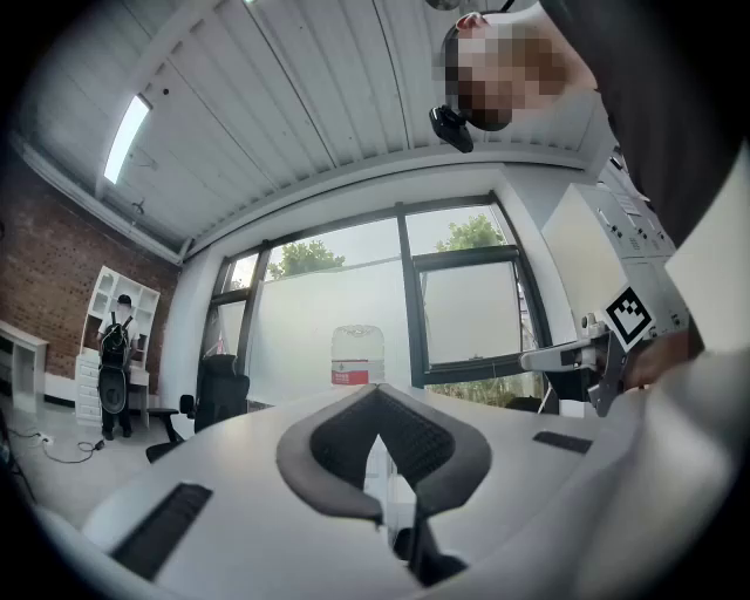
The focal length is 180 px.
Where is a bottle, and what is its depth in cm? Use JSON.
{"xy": [358, 355], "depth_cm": 68.9}
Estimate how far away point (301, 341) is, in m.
1.46
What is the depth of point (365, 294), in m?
1.45
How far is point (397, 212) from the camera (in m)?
1.54
